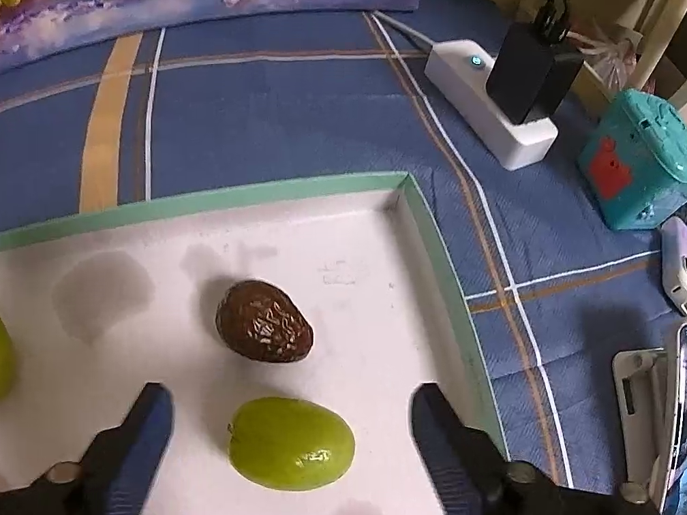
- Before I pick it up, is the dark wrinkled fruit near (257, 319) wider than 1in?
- yes
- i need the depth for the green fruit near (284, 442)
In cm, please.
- 15.0cm
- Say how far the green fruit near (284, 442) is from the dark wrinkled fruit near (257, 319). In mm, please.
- 55mm
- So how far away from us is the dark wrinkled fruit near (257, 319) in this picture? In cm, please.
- 18.1cm
